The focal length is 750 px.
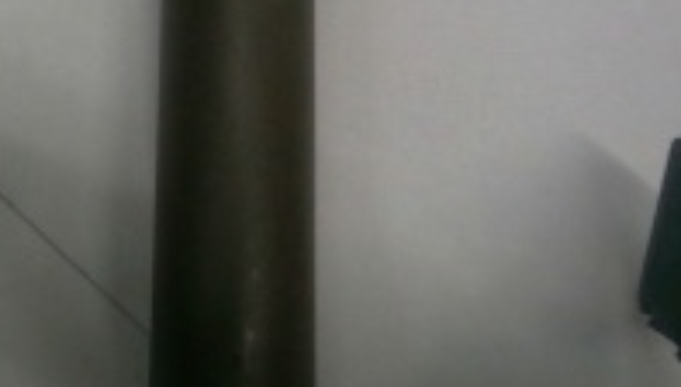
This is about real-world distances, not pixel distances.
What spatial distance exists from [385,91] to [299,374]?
0.041 meters

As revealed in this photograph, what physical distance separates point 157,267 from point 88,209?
0.022 metres

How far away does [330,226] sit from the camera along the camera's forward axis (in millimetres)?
100

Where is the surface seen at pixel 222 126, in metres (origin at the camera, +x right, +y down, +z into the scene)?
(-0.013, -0.007, 0.080)

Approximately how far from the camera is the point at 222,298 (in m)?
0.075

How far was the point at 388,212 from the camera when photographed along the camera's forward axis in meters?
0.102

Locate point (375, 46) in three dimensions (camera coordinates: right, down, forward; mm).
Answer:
(4, -20, 102)

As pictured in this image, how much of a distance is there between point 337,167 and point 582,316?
0.037 meters

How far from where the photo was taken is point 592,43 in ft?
0.351

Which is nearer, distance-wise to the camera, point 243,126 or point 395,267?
point 243,126

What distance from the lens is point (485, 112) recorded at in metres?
0.104

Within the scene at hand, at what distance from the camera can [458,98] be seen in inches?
4.08

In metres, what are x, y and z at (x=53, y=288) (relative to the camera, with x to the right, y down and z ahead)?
(-0.037, 0.013, 0.094)

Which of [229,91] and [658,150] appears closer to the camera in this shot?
[229,91]

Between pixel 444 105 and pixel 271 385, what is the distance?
46 millimetres

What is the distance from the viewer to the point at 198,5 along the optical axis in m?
0.086

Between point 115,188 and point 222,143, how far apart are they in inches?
0.94

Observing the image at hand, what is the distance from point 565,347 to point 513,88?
0.112 feet

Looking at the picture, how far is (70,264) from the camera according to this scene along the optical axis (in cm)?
9.4

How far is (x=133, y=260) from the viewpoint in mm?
96
